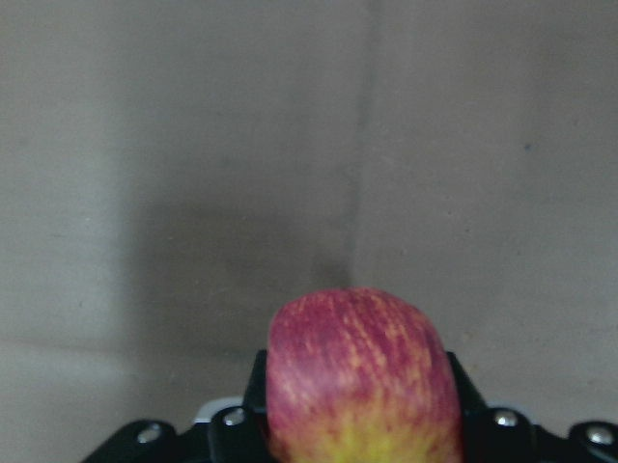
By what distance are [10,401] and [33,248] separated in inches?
3.05

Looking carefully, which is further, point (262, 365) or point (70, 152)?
point (70, 152)

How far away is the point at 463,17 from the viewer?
16.3 centimetres

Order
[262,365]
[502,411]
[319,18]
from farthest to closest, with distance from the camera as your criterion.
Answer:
[319,18]
[262,365]
[502,411]

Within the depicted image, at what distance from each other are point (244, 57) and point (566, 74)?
12.0 cm

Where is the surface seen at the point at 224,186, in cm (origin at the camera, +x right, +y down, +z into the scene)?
(-3.7, -1.8, 18.1)

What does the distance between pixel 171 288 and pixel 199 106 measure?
77mm

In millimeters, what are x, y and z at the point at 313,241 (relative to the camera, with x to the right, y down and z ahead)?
(-2, 5, 185)

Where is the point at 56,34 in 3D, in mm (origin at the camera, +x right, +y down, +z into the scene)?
(-98, -74, 169)

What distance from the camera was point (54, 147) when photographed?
0.179 metres

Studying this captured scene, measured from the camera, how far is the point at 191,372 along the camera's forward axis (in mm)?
201

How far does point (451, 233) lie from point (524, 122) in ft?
0.165

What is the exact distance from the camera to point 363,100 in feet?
0.562

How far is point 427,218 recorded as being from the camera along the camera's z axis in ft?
0.595

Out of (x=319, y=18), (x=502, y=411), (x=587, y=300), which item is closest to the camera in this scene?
(x=502, y=411)

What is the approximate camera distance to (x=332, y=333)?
0.394ft

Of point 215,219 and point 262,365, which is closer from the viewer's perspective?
point 262,365

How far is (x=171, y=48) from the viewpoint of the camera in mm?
169

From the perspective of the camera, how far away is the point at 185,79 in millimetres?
172

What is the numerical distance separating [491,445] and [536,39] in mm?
142

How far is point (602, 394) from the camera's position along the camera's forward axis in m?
0.198

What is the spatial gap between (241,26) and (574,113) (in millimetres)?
129

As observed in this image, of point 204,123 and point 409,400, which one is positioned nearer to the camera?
point 409,400
